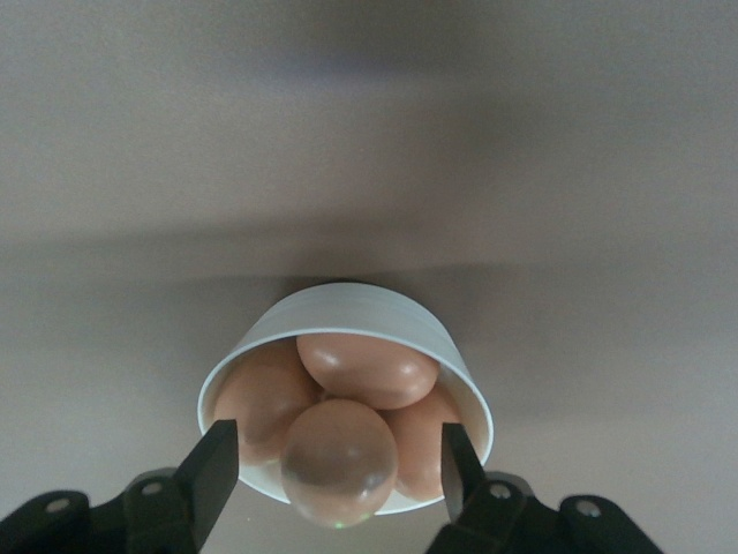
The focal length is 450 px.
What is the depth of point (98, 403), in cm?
25.0
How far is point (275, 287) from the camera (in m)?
0.198
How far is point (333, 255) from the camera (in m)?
0.188
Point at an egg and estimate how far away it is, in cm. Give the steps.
Pixel: (340, 459)
Edges: (323, 524), (356, 402)
Apparent span = √((356 - 323)² + (524 - 402)²) = 126 px
Real span ≈ 4.2 cm
Depth = focal length · real span / apparent span = 450 · 4.2 / 126 = 15.0 cm
